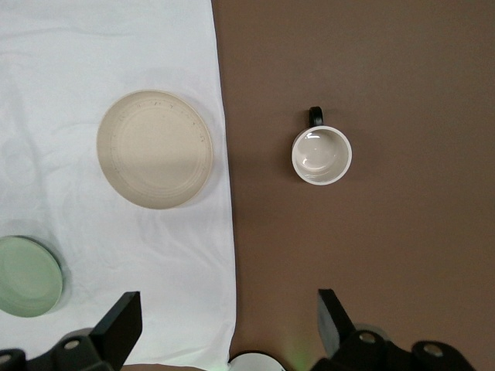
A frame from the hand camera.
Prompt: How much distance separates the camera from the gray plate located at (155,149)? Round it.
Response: The depth is 58 cm.

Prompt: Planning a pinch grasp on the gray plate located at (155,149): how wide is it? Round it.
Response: Roughly 23 cm.

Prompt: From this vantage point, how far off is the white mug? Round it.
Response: That's 56 cm.

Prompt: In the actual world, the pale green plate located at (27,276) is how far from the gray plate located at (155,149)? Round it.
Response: 43 cm or so.

